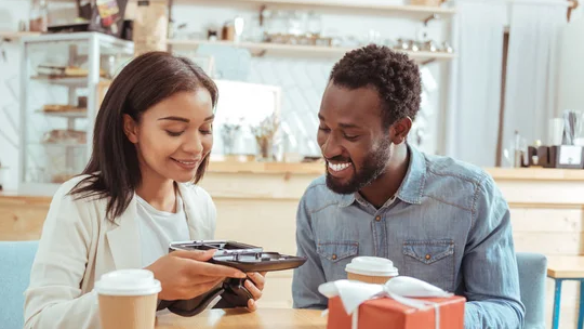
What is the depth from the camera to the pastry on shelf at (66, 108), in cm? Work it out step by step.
Opposite edges: (41, 108), (86, 108)
Real size across the view ≈ 31.0 cm
Size in pixels = 86 - 41 = 45 px
Focal length ≈ 660 px
Depth = focal length * real size / size in pixels = 660 * 31.0 / 45 = 454.7 cm
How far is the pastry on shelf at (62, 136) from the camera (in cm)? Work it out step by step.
Opposite edges: (44, 136), (86, 136)
Real size across the view ≈ 29.7 cm
Size in pixels = 86 - 44 = 42 px
Depth = focal length * real size / size in pixels = 660 * 29.7 / 42 = 466.7 cm
